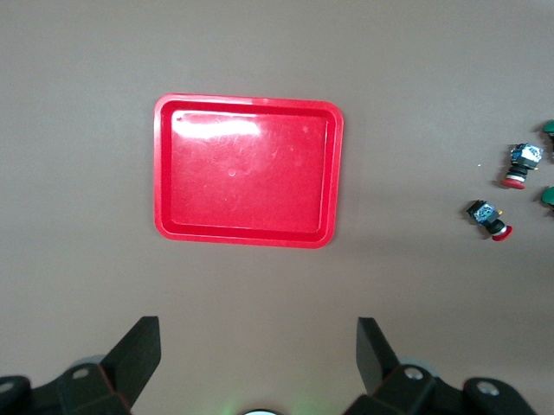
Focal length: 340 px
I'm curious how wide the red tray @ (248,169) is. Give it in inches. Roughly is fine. 13
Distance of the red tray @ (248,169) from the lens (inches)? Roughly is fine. 25
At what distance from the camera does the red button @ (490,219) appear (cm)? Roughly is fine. 62
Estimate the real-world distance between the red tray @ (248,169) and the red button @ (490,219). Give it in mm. 457
